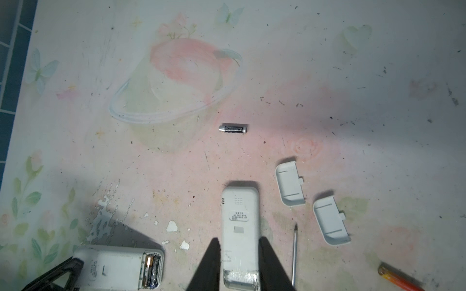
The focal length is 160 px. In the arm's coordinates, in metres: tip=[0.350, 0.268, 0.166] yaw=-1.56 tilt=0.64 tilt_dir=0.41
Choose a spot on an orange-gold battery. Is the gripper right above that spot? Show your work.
Orange-gold battery: at (387, 274)
Where the gripper would land: (264, 201)
Error right in the picture ≈ 0.141 m
Error up in the picture ≈ -0.072 m
Picture right, in the arm's axes = (cos(yaw), sin(yaw)) = (cos(-1.56), sin(-1.56)) = (0.011, -1.000)
Picture up, in the arm's axes = (-sin(yaw), cos(yaw)) = (1.000, 0.011)
Move = error right × picture right + error up × picture up = 0.141 × (0.011, -1.000) + (-0.072) × (1.000, 0.011) = (-0.070, -0.142) m
New position = tip + move = (0.350, 0.268) + (-0.070, -0.142) = (0.280, 0.126) m
Distance to move = √((-0.070)² + (-0.142)²) = 0.158 m
Lined up (within 0.02 m)? 0.158 ≥ 0.02, so no
